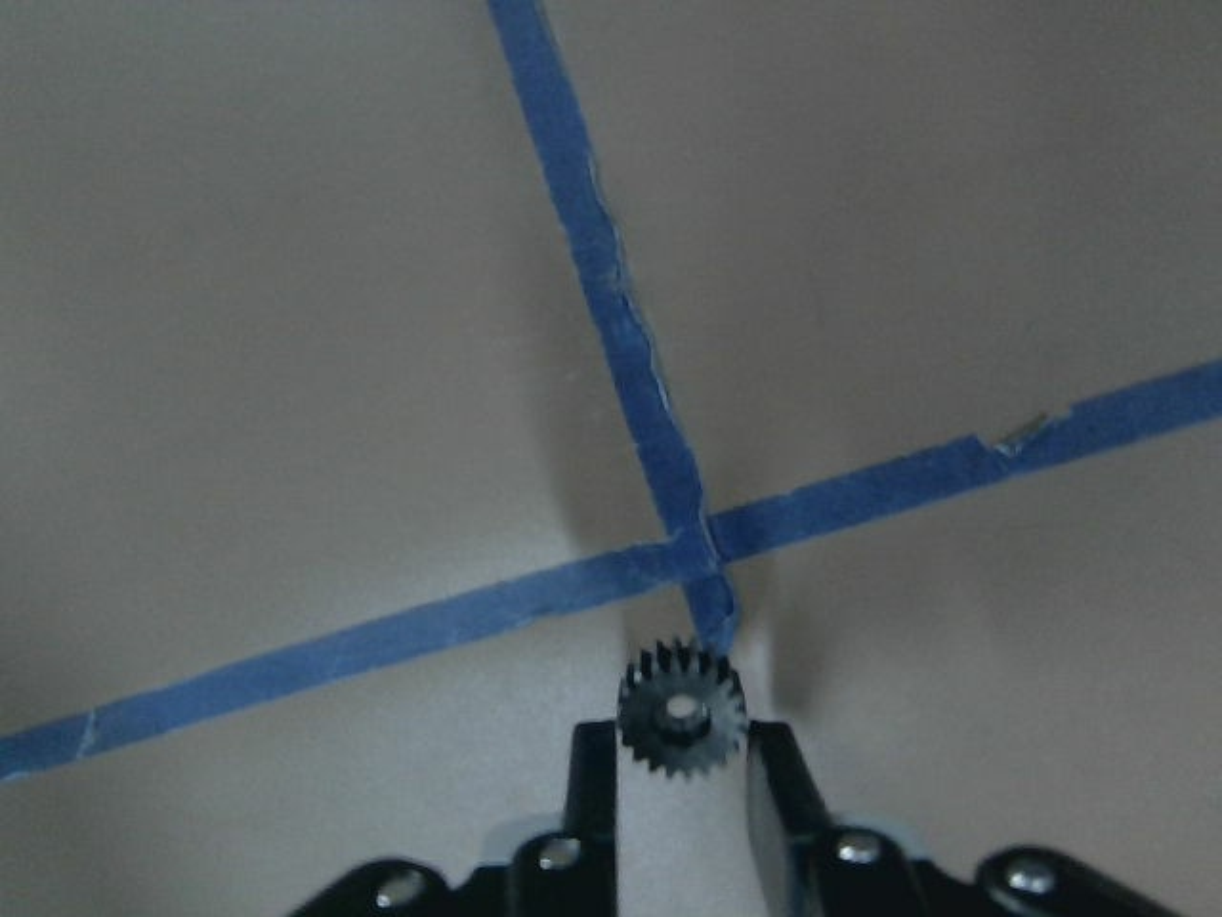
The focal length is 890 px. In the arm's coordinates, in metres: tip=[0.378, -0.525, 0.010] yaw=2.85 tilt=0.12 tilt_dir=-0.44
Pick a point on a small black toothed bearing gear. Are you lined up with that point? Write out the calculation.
Small black toothed bearing gear: at (680, 696)
Going straight down, the gripper lands at: (681, 768)
Offset right in the image ≈ 0.000 m
Offset up in the image ≈ 0.014 m
Image right, in the arm's axes = (cos(yaw), sin(yaw)) = (cos(2.85), sin(2.85)) = (-0.958, 0.287)
Image up, in the arm's axes = (-sin(yaw), cos(yaw)) = (-0.287, -0.958)
Move = offset right × image right + offset up × image up = 0.000 × (-0.958, 0.287) + 0.014 × (-0.287, -0.958) = (-0.004, -0.013) m
New position = tip + move = (0.378, -0.525) + (-0.004, -0.013) = (0.374, -0.538) m
Length of the move = √((-0.004)² + (-0.013)²) = 0.014 m
Lined up (within 0.02 m)? 0.014 < 0.02, so yes
